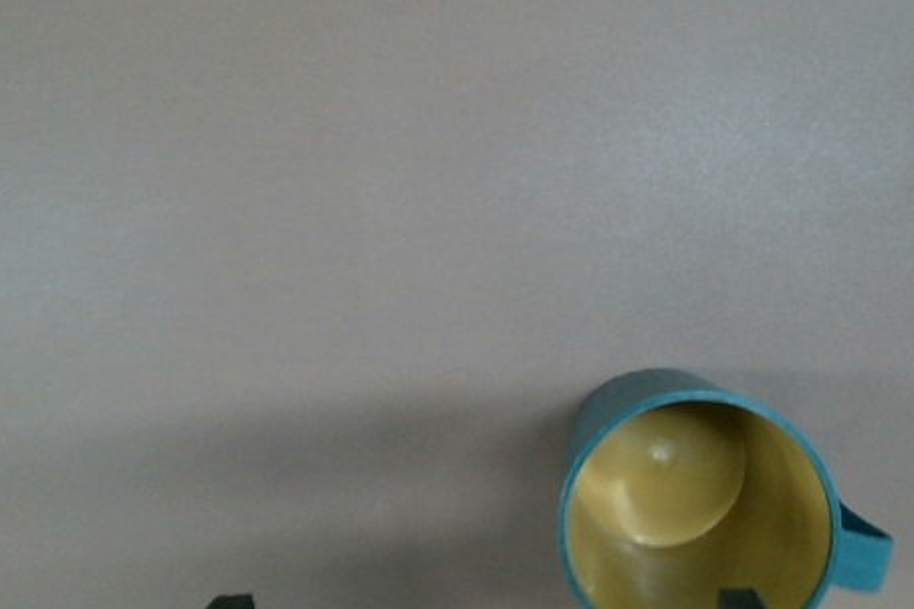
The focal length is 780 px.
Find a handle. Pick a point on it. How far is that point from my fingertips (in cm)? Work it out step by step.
Where the fingertips would meet: pixel (488, 606), depth ≈ 16.4 cm
Handle: pixel (864, 559), depth ≈ 23.9 cm
Ahead = object depth − fingertip depth = 23.9 − 16.4 = 7.5 cm
Right of the fingertips ≈ 11.1 cm
Down from the fingertips ≈ 1.3 cm
Distance = √(ahead² + right² + down²) = √(7.5² + 11.1² + 1.3²) = 13.5 cm
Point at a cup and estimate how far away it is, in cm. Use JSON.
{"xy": [699, 495], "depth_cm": 30.4}
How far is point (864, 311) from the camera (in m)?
0.307
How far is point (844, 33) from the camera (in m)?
0.303
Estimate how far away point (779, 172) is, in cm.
30.6
